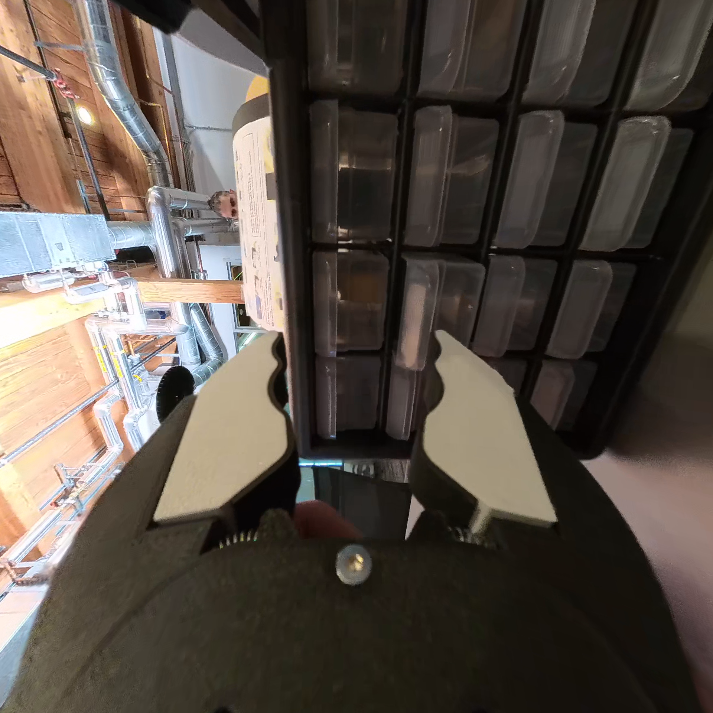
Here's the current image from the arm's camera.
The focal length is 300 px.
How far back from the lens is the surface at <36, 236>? 169.4 cm
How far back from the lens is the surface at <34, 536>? 213.4 cm
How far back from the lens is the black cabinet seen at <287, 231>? 14.0 cm
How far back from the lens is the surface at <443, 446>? 7.4 cm
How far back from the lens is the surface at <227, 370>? 9.9 cm
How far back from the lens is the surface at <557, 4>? 11.5 cm
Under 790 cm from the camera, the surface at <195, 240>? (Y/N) Y
